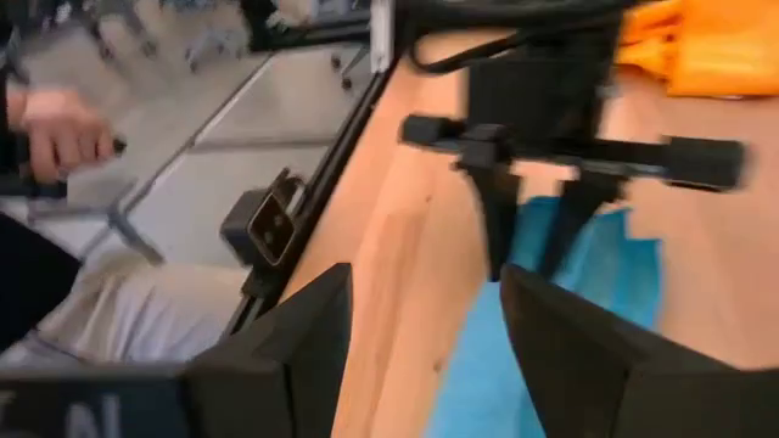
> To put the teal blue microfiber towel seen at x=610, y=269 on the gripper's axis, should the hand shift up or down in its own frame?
down
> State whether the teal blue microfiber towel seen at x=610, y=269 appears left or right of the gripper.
right
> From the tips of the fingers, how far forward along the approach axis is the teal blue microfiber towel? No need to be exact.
12 cm
